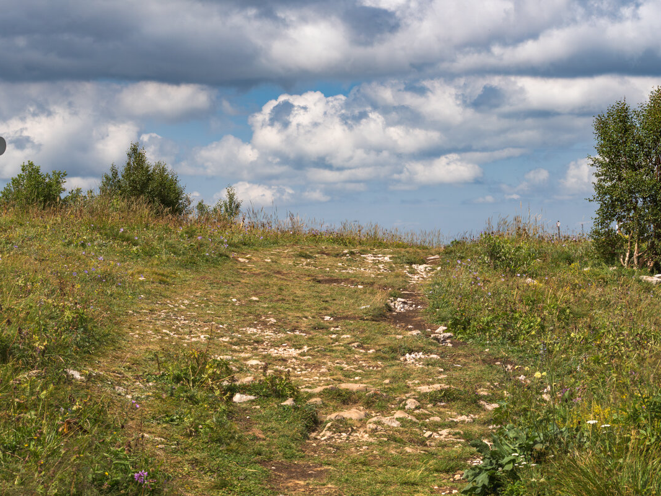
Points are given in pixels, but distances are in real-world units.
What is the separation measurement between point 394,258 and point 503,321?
7.17m

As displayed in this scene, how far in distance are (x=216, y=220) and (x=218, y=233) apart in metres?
2.25

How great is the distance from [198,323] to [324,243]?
9985mm

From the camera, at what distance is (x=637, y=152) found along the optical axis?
13.1 meters

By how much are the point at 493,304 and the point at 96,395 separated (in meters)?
6.28

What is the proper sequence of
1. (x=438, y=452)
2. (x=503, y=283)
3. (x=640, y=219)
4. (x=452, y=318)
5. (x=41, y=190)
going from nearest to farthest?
(x=438, y=452) < (x=452, y=318) < (x=503, y=283) < (x=640, y=219) < (x=41, y=190)

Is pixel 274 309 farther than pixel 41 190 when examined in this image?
No

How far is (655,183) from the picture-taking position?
12653 mm

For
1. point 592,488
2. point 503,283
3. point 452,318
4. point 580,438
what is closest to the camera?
point 592,488

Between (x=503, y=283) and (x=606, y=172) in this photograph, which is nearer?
(x=503, y=283)

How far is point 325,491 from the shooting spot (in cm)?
385

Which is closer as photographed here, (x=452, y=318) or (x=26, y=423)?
(x=26, y=423)

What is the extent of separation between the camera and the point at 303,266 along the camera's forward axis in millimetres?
13477

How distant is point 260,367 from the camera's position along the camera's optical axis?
6.38 meters

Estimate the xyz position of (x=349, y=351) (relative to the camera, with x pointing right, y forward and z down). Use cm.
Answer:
(26, 738, 145)

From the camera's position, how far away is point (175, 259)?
12.0 m

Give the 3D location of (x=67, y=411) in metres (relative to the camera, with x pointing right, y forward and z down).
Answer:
(-2.03, 3.98, 1.26)

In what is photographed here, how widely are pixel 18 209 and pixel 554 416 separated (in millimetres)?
14691

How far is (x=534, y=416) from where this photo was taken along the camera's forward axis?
154 inches

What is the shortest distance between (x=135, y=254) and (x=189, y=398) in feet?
24.9

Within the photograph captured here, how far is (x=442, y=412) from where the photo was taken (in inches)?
213

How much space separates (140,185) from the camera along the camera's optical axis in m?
31.8

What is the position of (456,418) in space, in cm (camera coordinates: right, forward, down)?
(125, 527, 170)
